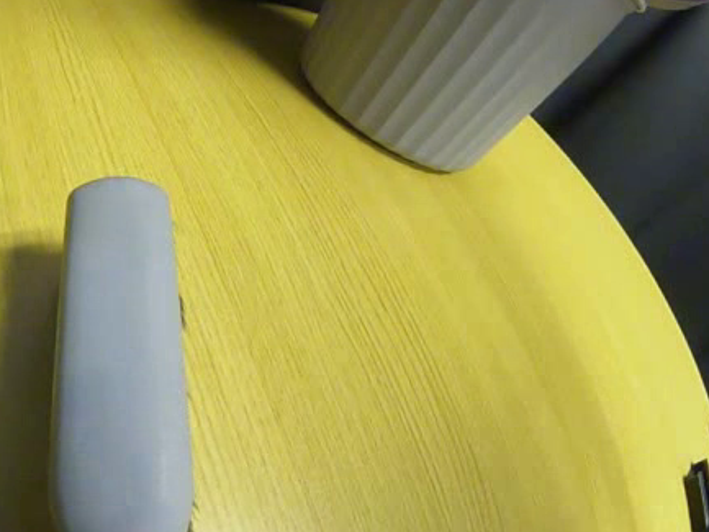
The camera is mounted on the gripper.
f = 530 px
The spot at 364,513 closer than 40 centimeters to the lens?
Yes
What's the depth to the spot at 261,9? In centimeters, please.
Around 45.9 centimeters
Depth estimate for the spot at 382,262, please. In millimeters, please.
Around 310 millimeters
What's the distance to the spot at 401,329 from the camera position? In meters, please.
Around 0.285 meters
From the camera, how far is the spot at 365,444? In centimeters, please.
Around 22.9 centimeters
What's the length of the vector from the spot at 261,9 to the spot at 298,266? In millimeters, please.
Around 346 millimeters
